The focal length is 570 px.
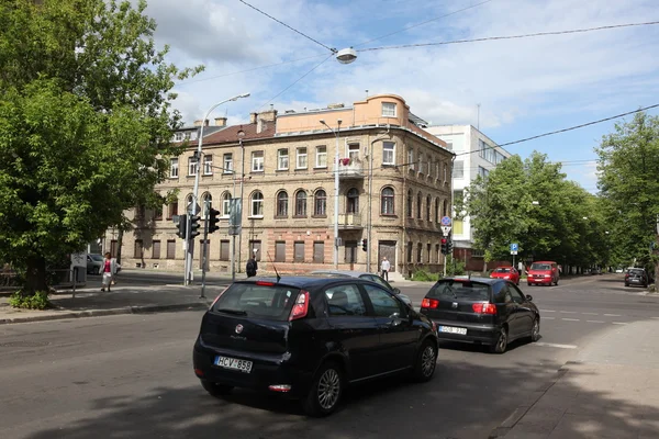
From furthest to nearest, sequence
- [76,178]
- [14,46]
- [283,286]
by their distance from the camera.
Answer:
[14,46], [76,178], [283,286]

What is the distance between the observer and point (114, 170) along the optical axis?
1511cm

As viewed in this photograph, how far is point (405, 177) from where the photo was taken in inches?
1777

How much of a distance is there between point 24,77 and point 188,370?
16.5 metres

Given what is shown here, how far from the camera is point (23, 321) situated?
13.9 m

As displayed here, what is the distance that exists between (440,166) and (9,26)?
39.6m

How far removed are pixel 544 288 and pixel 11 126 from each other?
119 ft

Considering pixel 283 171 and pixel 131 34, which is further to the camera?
pixel 283 171

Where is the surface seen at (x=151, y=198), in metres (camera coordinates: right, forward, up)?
(-7.55, 24.30, 0.91)

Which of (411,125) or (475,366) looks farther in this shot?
(411,125)

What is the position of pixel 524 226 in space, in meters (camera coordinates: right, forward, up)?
(18.73, 55.19, -0.69)

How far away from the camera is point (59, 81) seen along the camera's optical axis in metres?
20.6

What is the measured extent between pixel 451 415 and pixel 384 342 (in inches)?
45.7

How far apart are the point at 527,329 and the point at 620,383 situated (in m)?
4.35

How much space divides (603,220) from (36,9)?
39.2 m

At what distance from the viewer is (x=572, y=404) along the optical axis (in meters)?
6.85

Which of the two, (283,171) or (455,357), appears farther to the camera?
(283,171)

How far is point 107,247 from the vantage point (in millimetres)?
57156

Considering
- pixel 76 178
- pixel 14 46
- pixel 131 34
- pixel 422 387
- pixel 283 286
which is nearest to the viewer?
pixel 283 286

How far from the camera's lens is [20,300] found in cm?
1548

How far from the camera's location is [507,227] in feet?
180

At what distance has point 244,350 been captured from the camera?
6.14 m

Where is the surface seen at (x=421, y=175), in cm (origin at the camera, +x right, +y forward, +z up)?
(770, 4822, 373)
